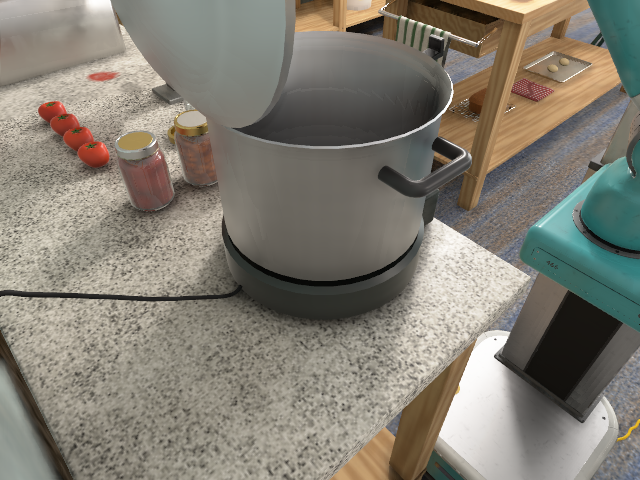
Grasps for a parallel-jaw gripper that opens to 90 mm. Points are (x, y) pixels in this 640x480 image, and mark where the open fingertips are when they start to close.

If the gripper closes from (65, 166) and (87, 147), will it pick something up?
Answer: No

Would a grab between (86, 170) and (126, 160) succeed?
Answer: No

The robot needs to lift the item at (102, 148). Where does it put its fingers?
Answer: [[75, 165], [115, 154]]

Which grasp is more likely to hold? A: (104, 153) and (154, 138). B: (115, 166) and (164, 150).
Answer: B

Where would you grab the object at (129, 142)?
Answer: [[113, 163], [167, 151]]

